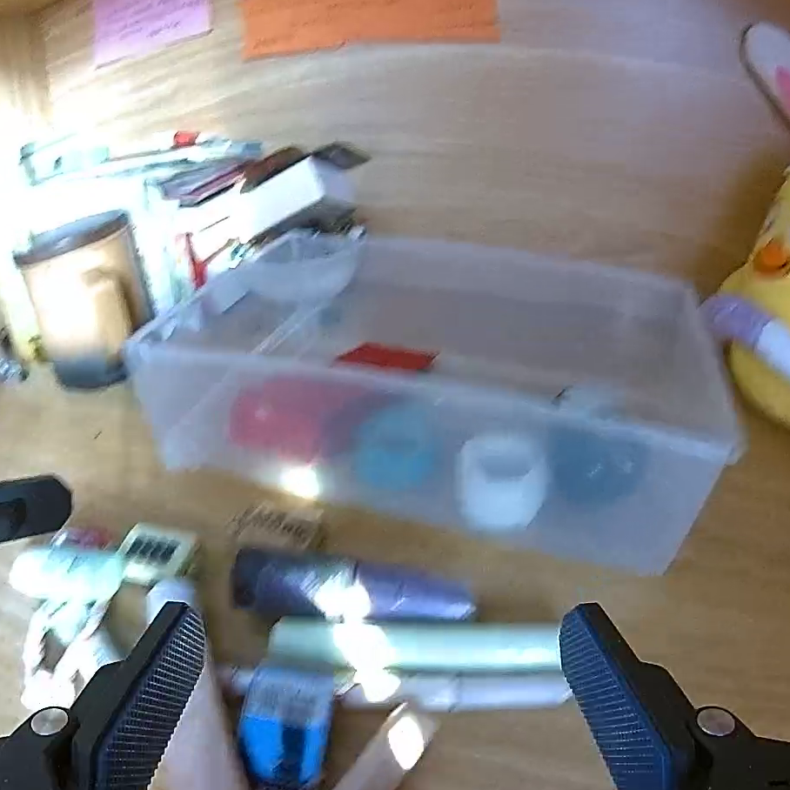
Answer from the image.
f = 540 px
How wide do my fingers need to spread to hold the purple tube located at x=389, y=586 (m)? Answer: Approx. 0.021 m.
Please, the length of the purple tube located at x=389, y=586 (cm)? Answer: Approx. 8.7 cm.
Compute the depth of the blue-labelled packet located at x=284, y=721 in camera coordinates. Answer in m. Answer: Approx. 0.153 m.
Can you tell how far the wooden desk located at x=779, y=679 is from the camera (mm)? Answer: Approx. 156 mm.
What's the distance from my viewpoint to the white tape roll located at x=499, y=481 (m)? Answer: Approx. 0.199 m.
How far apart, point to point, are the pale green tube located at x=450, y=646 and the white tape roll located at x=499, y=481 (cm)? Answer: Approx. 6.4 cm.
